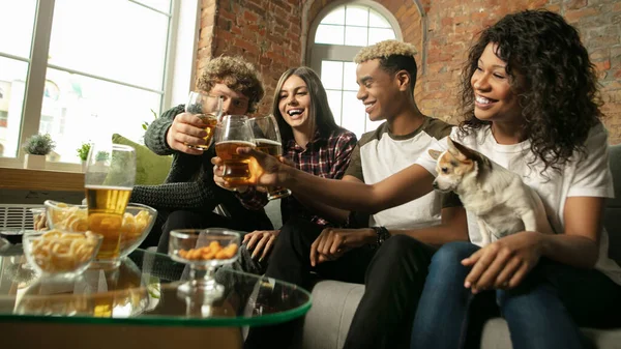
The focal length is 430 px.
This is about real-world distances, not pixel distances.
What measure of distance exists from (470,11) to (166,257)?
3.70 metres

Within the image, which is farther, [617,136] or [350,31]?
[350,31]

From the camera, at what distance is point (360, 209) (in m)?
1.18

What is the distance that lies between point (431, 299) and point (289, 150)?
1085 millimetres

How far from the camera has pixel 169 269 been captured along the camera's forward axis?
3.16 feet

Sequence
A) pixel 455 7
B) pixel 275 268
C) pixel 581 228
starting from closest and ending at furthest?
1. pixel 581 228
2. pixel 275 268
3. pixel 455 7

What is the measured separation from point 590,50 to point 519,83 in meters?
2.90

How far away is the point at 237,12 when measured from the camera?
346 centimetres

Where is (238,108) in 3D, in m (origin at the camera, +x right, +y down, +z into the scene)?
(-0.32, -0.29, 1.90)

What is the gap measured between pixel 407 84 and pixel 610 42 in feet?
8.28

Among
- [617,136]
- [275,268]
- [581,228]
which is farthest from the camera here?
[617,136]

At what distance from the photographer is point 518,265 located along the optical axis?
2.65 feet

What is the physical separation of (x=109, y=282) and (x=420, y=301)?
2.05 ft

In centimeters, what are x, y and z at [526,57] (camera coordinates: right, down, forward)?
(54, -29, 107)

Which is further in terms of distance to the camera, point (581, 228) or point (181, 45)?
point (181, 45)

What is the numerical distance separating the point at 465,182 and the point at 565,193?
9.4 inches

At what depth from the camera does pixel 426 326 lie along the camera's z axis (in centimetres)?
87

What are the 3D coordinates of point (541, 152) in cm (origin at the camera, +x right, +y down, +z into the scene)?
(55, -5, 101)

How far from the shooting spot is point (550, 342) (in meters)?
0.75

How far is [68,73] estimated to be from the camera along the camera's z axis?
2.92 metres

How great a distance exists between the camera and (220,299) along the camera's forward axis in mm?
671

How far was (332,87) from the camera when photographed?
435cm

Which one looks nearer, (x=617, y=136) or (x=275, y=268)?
(x=275, y=268)
